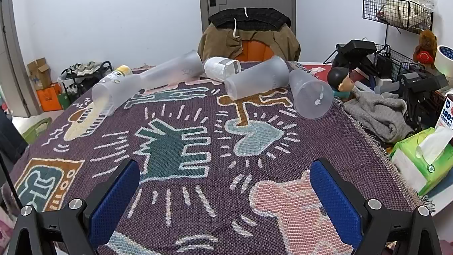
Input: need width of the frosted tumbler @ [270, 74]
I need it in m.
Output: around 0.067 metres
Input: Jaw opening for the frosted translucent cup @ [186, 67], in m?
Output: around 0.070 metres
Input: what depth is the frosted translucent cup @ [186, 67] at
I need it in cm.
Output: around 60.6 centimetres
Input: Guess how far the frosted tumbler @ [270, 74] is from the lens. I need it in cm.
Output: around 49.2 centimetres
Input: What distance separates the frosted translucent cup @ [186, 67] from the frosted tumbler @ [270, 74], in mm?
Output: around 255 millimetres
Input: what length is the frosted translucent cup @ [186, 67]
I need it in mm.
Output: around 191 millimetres
